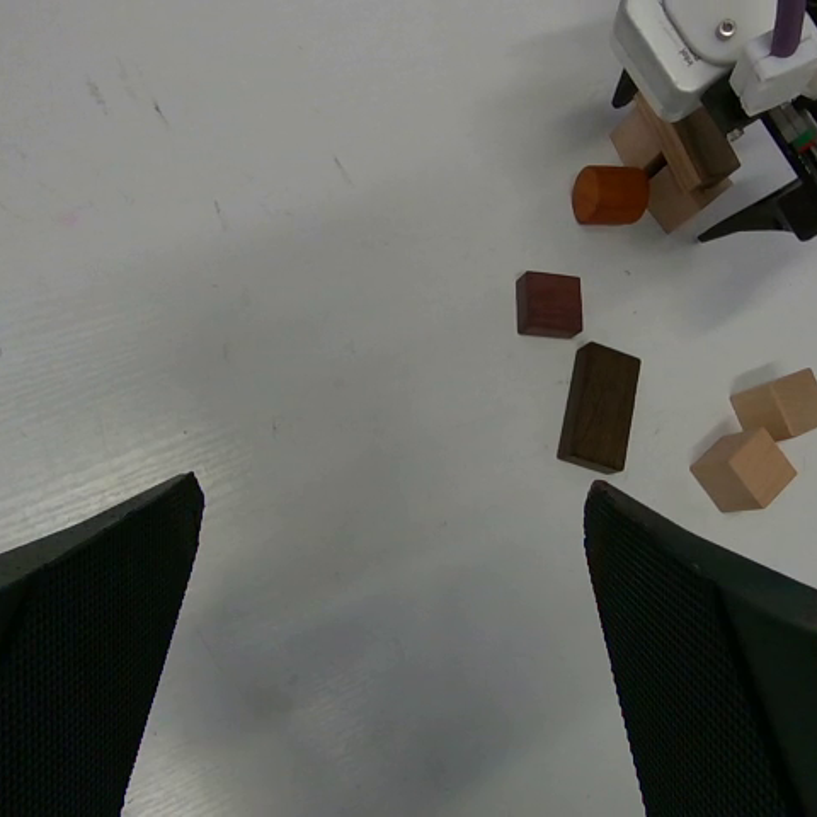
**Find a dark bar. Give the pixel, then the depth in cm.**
599,407, 32.2 centimeters

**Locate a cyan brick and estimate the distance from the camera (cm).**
Can't see any cyan brick

